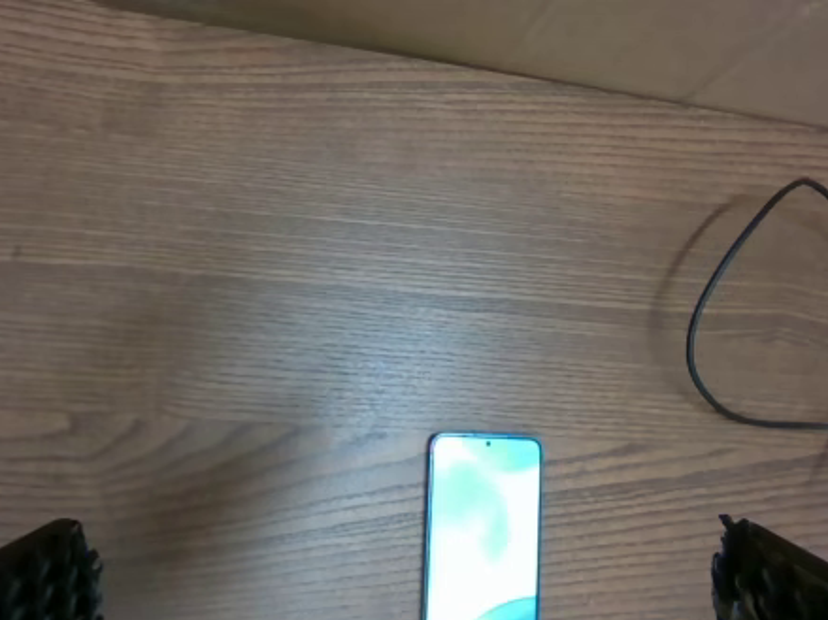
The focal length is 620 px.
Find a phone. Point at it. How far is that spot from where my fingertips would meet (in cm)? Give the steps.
Where the fingertips would meet: at (382, 557), depth ~ 9.5 cm
Phone: at (485, 464), depth ~ 39.2 cm
Forward = object depth - fingertip depth = 39.2 - 9.5 = 29.7 cm
Right of the fingertips ~ 6.3 cm
Down from the fingertips ~ 4.6 cm
Straight-line distance = sqrt(forward**2 + right**2 + down**2) = sqrt(29.7**2 + 6.3**2 + 4.6**2) = 30.7 cm
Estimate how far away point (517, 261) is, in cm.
42.1
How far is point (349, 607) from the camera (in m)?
0.375
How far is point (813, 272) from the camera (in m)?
0.469
